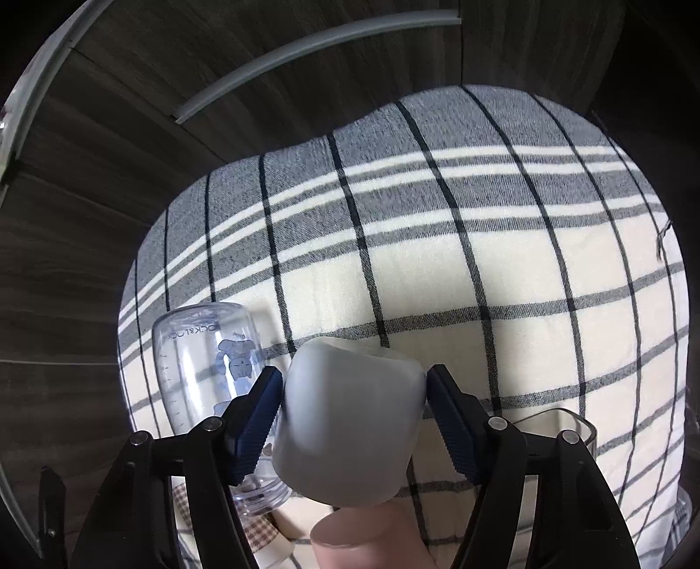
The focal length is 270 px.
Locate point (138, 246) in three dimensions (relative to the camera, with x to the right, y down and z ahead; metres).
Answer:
(-0.682, -0.172, 0.634)

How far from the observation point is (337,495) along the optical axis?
95 millimetres

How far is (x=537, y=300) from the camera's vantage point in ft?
0.433

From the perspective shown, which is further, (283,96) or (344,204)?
(283,96)

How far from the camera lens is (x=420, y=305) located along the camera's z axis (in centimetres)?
15.0

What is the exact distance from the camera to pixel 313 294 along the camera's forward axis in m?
0.168

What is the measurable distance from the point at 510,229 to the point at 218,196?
9.04 inches

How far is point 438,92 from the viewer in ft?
0.532

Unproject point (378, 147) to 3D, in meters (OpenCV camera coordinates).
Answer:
(0.017, -0.109, 0.169)

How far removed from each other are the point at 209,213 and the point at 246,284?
8.5cm

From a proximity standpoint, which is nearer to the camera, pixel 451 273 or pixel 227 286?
pixel 451 273

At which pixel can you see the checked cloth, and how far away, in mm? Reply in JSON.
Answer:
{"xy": [481, 262], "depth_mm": 143}

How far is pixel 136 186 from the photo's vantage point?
0.497 metres

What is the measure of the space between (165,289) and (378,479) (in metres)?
0.238

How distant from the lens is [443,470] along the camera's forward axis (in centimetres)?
13.6

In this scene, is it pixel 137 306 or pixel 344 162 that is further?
pixel 137 306

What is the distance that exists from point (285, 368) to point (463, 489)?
0.142m

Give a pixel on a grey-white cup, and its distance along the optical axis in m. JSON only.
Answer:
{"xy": [350, 420], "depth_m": 0.098}

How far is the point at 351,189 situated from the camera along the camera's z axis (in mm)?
170
